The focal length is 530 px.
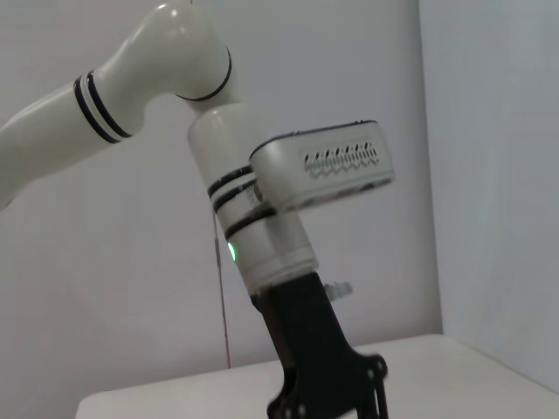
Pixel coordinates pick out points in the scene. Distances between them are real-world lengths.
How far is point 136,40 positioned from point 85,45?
0.410 m

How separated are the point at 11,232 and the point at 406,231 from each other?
58.0cm

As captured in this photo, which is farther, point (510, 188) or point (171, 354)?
point (171, 354)

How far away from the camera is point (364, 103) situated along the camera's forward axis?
2.619 ft

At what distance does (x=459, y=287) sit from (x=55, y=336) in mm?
593

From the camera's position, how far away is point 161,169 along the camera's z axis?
2.490ft

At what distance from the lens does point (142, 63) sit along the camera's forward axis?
1.174 feet

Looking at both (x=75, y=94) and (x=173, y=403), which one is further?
(x=173, y=403)

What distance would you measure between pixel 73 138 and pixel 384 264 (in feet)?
1.870

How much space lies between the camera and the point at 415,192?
836mm

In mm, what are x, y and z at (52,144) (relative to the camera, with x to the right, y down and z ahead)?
(-169, -48, 388)

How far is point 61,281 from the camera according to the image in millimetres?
758

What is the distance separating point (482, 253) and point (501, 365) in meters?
0.157

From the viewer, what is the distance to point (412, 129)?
2.687ft

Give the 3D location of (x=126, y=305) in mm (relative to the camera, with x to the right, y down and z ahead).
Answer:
(-233, 139, 778)

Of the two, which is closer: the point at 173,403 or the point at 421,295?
the point at 173,403

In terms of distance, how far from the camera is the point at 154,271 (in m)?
0.779

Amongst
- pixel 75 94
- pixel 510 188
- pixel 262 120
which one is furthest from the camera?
pixel 262 120

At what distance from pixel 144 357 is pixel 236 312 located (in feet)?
0.489

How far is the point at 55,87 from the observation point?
0.718 metres

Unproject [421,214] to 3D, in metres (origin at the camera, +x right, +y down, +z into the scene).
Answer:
(0.217, 0.006, 0.844)

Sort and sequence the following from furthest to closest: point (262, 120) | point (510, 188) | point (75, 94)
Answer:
point (262, 120)
point (510, 188)
point (75, 94)

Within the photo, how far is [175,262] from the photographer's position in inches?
30.79
